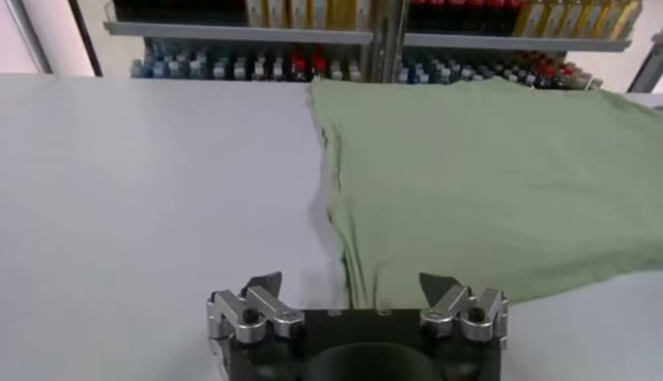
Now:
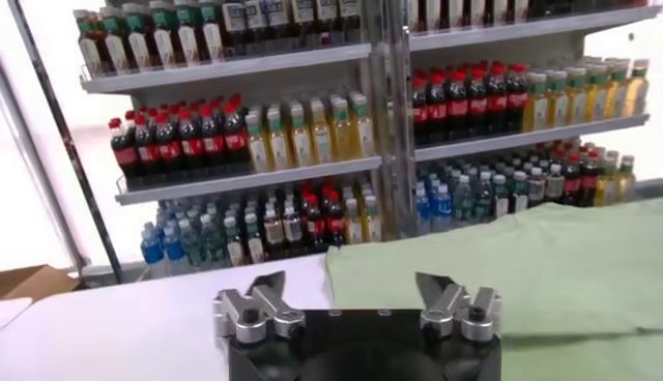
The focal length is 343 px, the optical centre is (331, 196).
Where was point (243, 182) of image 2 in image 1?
[236, 34]
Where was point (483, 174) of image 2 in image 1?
[464, 71]
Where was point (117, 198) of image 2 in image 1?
[106, 25]
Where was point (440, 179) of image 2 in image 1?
[424, 69]
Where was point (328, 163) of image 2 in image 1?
[322, 29]
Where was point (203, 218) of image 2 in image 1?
[193, 64]
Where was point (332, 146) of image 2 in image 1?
[328, 13]
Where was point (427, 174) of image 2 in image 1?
[413, 63]
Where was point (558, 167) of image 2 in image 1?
[534, 78]
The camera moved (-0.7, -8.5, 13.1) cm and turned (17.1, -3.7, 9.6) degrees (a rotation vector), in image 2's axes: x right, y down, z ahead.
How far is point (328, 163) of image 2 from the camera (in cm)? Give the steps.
Same point in image 1: (322, 29)
Lens distortion: small
With the camera's turn undone = (322, 29) rotated by (-17.1, 3.7, -9.6) degrees = (327, 144)
Parallax in y = 144 − 163 = -19 px
Pixels from centre = 144 − 196 = -52 px
Depth = (focal length × move down − pixels from centre × move ahead) / parallax = (343 × (-8.5) − (-52) × 13.1) / (-19) = (-2915.5 − (-681.2)) / (-19) = -2234.3 / (-19) = 117.6 cm
